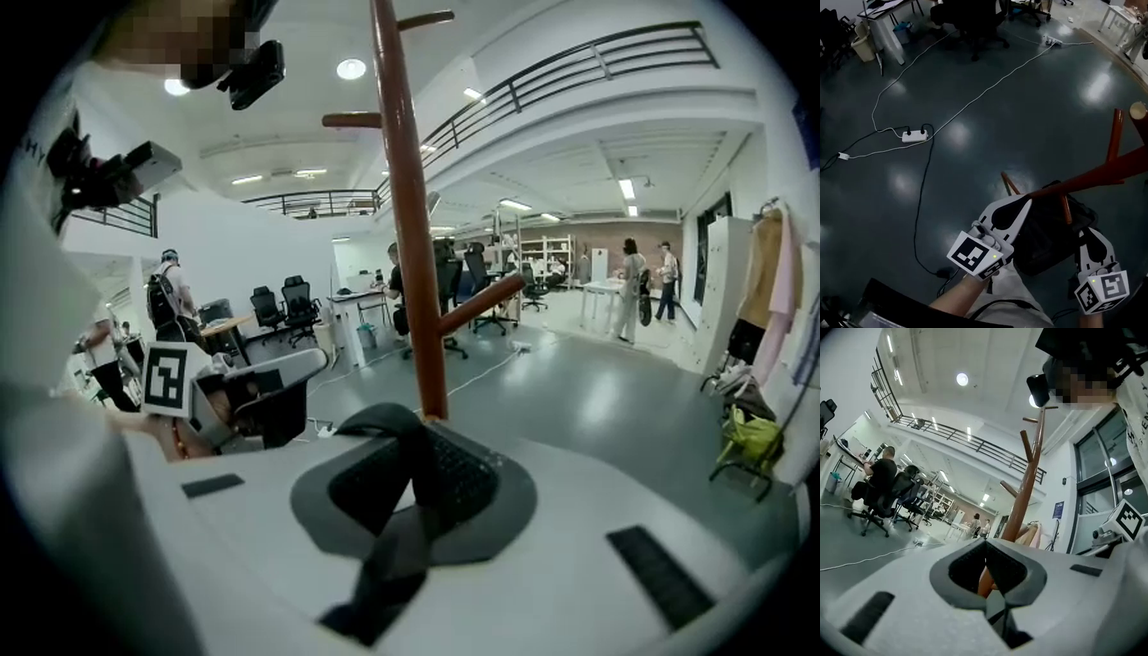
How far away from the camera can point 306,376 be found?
0.18m

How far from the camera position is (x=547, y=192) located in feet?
11.15

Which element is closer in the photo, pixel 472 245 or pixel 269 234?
pixel 472 245

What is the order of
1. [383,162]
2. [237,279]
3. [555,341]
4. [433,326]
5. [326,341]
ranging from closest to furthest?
[433,326] < [555,341] < [326,341] < [237,279] < [383,162]

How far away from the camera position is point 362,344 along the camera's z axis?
8.800ft

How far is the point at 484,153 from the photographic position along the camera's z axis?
219.3 cm

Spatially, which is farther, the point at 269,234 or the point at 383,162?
the point at 383,162

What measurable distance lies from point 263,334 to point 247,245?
2.00m

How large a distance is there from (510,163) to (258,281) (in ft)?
17.15

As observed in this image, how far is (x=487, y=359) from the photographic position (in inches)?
76.49

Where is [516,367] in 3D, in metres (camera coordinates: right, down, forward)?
(0.993, 0.402, 1.757)

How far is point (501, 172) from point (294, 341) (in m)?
4.96

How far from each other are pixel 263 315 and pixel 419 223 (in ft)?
15.17

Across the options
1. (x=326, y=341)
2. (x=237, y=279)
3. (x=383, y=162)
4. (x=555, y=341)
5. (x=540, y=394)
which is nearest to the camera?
(x=540, y=394)

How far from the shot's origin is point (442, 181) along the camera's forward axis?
3.08 metres

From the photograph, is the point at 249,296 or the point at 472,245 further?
the point at 249,296

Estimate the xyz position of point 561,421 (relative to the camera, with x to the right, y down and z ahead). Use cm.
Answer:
(99.8, 65.8, 105.8)

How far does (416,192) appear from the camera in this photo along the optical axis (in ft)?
0.48

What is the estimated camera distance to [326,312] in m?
2.48

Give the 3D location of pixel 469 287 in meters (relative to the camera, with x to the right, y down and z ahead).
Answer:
(0.764, -0.552, 2.673)

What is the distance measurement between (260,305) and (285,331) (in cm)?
77.6

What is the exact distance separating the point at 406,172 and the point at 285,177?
399.39 inches

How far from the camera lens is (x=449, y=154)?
260.4 centimetres
